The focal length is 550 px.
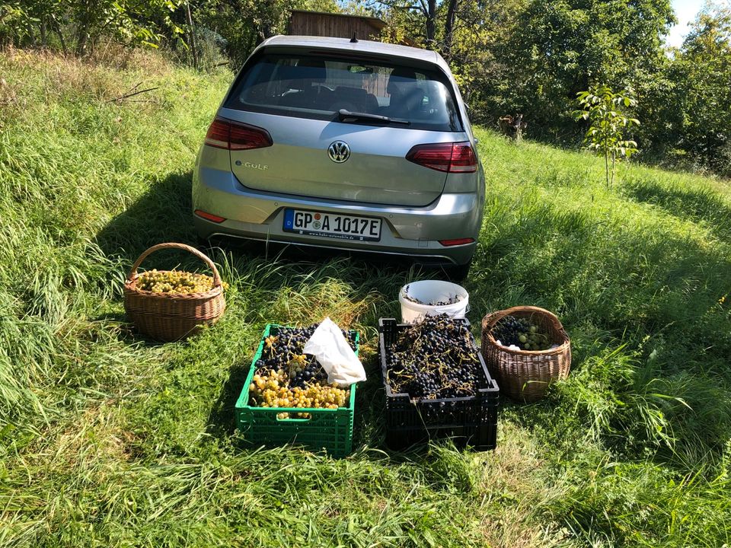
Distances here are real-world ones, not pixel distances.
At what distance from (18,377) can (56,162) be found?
8.30 feet

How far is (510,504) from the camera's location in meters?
2.49

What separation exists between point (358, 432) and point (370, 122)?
2.01 m

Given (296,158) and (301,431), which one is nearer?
(301,431)

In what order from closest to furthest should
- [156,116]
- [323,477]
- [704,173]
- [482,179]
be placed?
1. [323,477]
2. [482,179]
3. [156,116]
4. [704,173]

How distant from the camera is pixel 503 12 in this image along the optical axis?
19.2 meters

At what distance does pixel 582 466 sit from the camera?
9.07 feet

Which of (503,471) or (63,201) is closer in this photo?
(503,471)

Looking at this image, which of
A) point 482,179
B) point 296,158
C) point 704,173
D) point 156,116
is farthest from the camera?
point 704,173

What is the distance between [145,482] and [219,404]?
1.95 feet

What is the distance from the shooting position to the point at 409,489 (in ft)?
8.27

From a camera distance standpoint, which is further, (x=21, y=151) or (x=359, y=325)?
(x=21, y=151)

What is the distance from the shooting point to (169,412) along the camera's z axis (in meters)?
2.79

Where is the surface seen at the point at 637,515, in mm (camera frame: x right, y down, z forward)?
(1204, 1069, 2422)

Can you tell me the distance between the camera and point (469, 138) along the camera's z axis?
3875mm

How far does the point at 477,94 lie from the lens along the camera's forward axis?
26406 mm

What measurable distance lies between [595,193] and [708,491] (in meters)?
6.98

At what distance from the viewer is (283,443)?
106 inches

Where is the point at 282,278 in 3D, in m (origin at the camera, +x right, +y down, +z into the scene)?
(-0.61, 0.04, 4.07)

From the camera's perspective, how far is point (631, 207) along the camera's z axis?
8.43 m

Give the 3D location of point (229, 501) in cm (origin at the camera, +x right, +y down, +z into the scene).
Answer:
(-58, 97, 233)

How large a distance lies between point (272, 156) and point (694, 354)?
331 cm

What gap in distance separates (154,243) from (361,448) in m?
2.78
